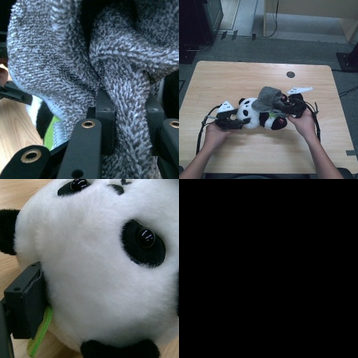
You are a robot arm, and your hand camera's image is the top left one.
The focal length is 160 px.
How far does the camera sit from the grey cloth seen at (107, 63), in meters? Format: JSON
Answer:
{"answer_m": 0.080}
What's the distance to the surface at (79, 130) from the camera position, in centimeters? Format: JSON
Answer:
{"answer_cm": 6.9}
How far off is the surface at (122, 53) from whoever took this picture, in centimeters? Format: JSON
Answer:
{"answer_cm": 7.3}
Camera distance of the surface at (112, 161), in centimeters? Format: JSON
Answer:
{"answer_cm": 7.7}
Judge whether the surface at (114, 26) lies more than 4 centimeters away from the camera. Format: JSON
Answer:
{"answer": true}
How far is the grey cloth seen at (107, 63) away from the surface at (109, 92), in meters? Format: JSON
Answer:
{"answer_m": 0.016}
